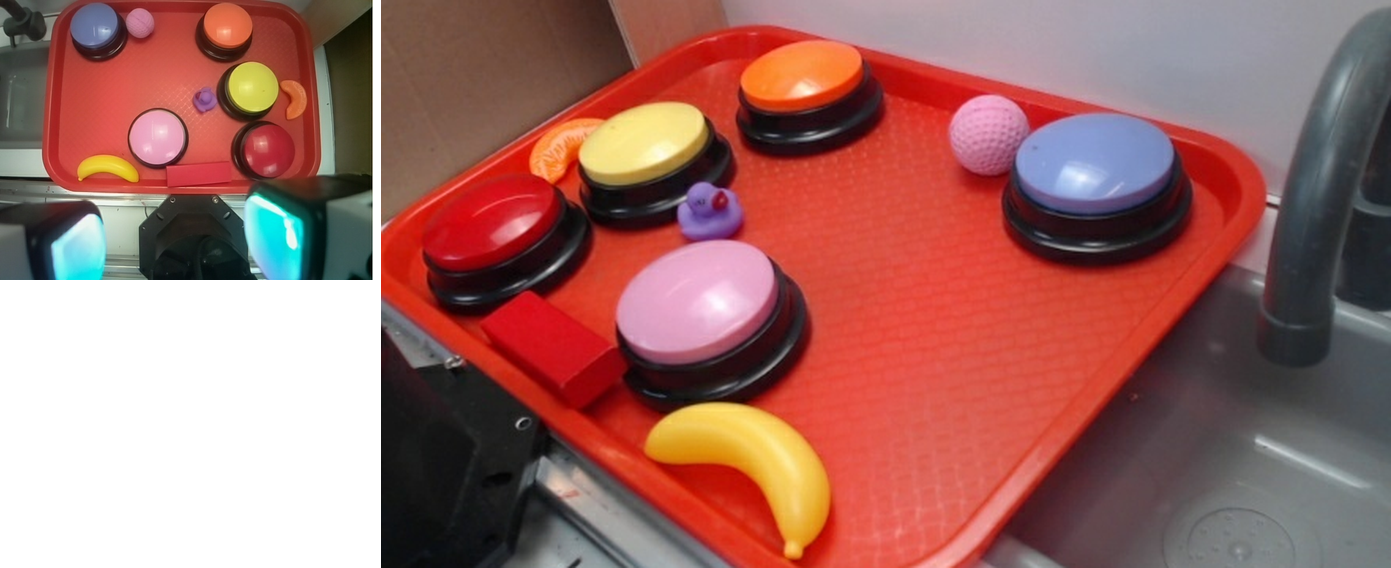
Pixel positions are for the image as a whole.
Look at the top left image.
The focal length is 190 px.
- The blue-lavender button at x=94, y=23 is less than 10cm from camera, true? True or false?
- False.
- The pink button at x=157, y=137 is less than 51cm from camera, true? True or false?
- True.
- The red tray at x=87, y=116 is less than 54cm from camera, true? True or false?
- True.
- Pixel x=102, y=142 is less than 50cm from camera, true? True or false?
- True.
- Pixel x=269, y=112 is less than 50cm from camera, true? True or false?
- True.
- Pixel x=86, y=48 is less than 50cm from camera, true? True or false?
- True.
